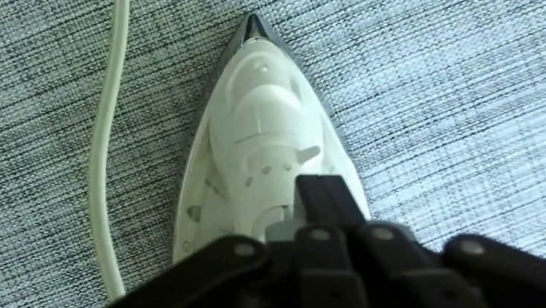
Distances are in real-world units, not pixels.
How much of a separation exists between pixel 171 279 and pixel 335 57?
0.717 ft

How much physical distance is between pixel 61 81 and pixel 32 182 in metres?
0.061

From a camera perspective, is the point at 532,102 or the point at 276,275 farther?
the point at 532,102

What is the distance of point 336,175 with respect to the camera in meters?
0.167

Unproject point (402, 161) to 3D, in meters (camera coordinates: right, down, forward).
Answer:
(0.073, 0.004, 0.318)

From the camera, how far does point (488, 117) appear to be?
1.043ft

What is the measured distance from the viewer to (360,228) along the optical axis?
13.4 cm

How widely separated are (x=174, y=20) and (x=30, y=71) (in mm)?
85

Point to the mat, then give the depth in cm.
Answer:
(451,57), 31.1 cm

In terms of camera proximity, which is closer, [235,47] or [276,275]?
[276,275]

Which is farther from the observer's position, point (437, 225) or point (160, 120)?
point (437, 225)

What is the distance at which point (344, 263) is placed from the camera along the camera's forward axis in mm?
118

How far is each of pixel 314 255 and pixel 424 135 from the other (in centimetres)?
21.2

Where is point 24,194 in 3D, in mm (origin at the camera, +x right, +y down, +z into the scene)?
(-142, 23, 302)

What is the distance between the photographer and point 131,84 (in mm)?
297

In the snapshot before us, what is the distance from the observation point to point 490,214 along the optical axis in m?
0.327

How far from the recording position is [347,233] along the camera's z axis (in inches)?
5.27

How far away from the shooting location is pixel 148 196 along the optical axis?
0.308 meters

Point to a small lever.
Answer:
[310, 153]
